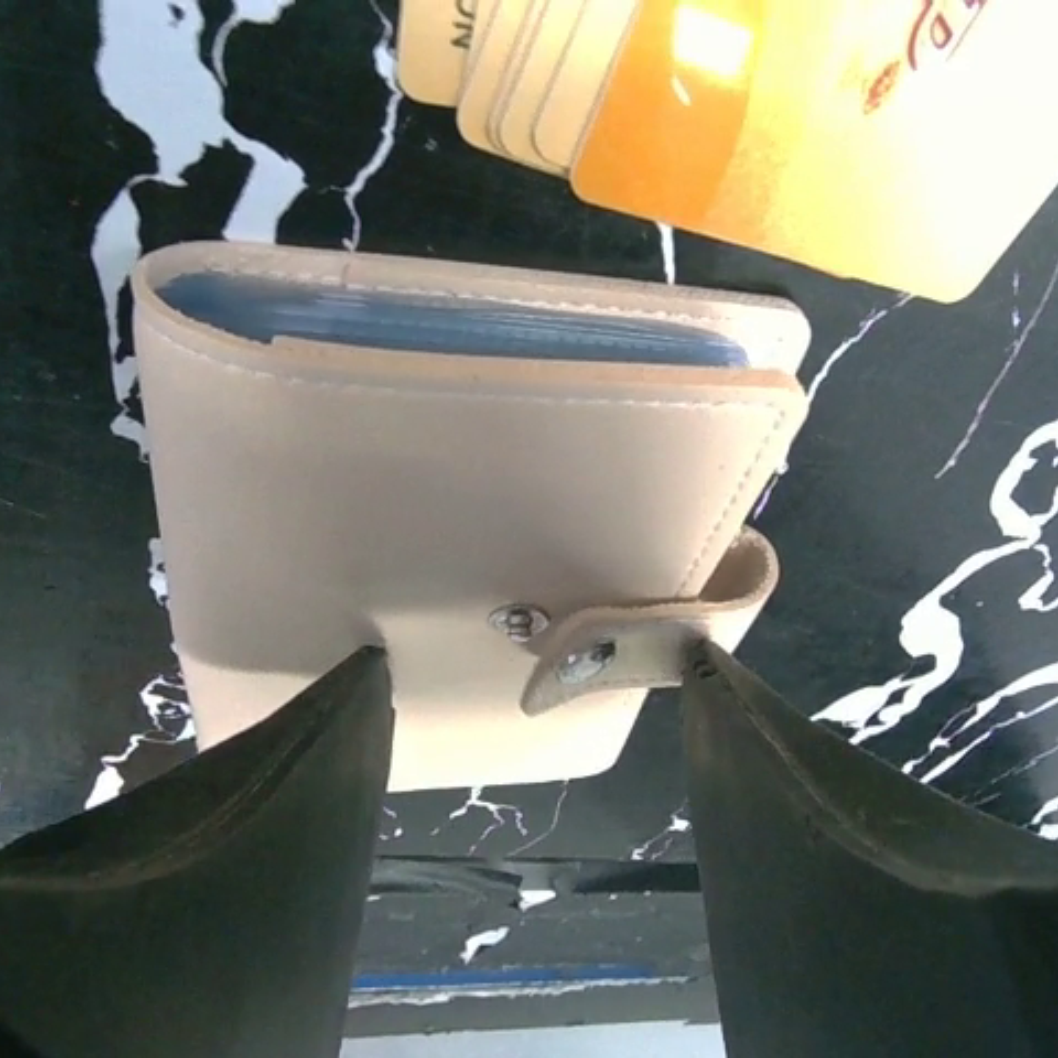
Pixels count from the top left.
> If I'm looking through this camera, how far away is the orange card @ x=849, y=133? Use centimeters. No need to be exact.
10 cm.
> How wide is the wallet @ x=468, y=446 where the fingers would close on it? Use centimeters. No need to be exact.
9 cm.
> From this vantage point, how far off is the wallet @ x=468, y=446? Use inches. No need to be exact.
4 in.
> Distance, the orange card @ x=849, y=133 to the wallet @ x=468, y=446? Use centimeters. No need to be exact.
5 cm.
